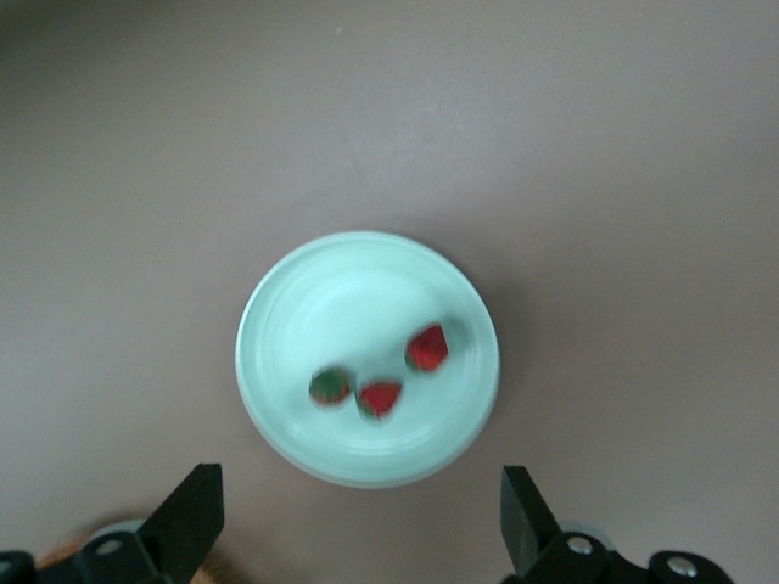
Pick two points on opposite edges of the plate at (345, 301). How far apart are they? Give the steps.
Actual size ≈ 19.7 cm
Edges: (236, 359), (498, 359)
Size in pixels = 498 - 236 = 262 px
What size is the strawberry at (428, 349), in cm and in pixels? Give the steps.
Actual size ≈ 3.4 cm
Edges: (406, 361), (446, 341)
Size in pixels = √((446 - 406)² + (361 - 341)²) = 45 px
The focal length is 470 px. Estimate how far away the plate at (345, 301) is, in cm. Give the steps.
Distance from the camera = focal length · actual size / size in pixels = 470 · 19.7 / 262 = 35.3 cm
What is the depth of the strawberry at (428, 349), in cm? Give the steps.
Distance from the camera = focal length · actual size / size in pixels = 470 · 3.4 / 45 = 35.5 cm
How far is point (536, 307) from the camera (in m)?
0.362
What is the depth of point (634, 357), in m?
0.365
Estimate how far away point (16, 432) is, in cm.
40.7
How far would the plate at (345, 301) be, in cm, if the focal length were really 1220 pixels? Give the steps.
Distance from the camera = focal length · actual size / size in pixels = 1220 · 19.7 / 262 = 91.7 cm
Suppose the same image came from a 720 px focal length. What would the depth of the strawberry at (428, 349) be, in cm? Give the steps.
Distance from the camera = focal length · actual size / size in pixels = 720 · 3.4 / 45 = 54.4 cm
